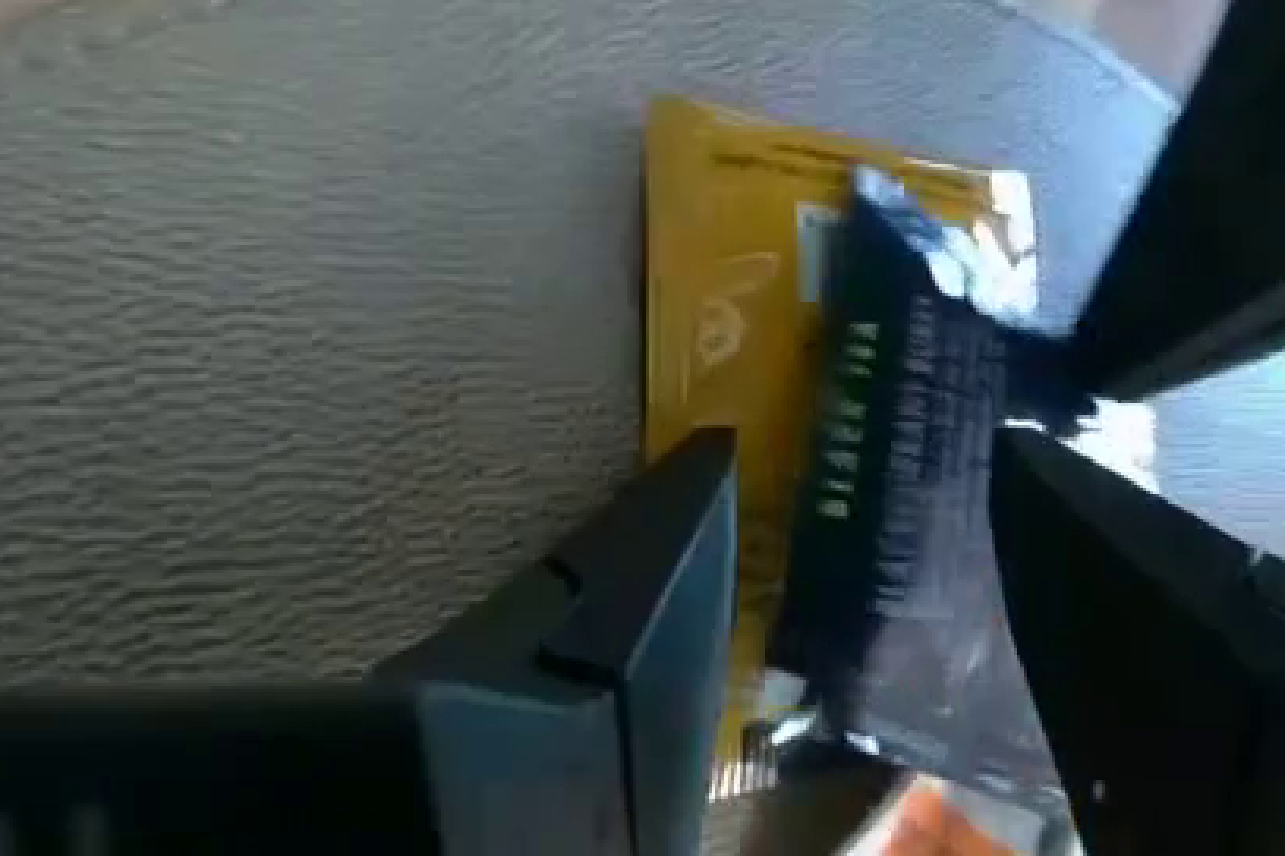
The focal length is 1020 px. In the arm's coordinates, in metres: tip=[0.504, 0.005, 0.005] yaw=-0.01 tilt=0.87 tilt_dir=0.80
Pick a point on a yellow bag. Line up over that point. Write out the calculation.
Yellow bag: pixel (735, 275)
Going straight down, the gripper lands at: (878, 466)
Gap right in the image ≈ -0.018 m
Gap up in the image ≈ 0.018 m
Image right, in the arm's axes = (cos(yaw), sin(yaw)) = (cos(-0.01), sin(-0.01)) = (1.000, -0.010)
Image up, in the arm's axes = (-sin(yaw), cos(yaw)) = (0.010, 1.000)
Move = gap right × image right + gap up × image up = -0.018 × (1.000, -0.010) + 0.018 × (0.010, 1.000) = (-0.018, 0.018) m
Target = tip + move = (0.504, 0.005) + (-0.018, 0.018) = (0.486, 0.023) m
Length of the move = √((-0.018)² + 0.018²) = 0.025 m
Already lined up (within 0.02 m)? 0.025 ≥ 0.02, so no
